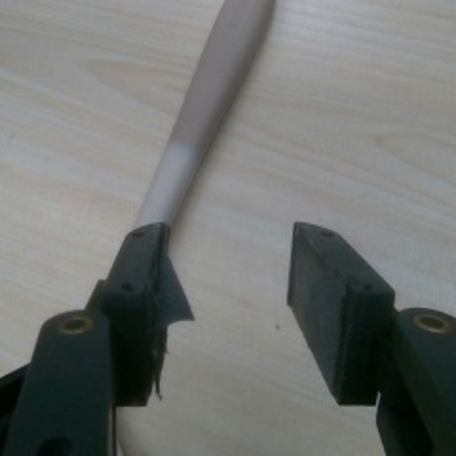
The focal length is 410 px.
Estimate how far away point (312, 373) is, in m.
0.157
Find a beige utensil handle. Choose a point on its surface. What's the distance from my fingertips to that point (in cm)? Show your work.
Where the fingertips would meet: pixel (223, 251), depth ≈ 11.2 cm
Beige utensil handle: pixel (208, 90), depth ≈ 18.5 cm
Forward = object depth − fingertip depth = 18.5 − 11.2 = 7.3 cm
Right of the fingertips ≈ -0.1 cm
Down from the fingertips ≈ -6.8 cm
Distance = √(forward² + right² + down²) = √(7.3² + (-0.1)² + (-6.8)²) = 10.0 cm
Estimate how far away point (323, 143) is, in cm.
18.4
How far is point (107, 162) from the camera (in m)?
0.193
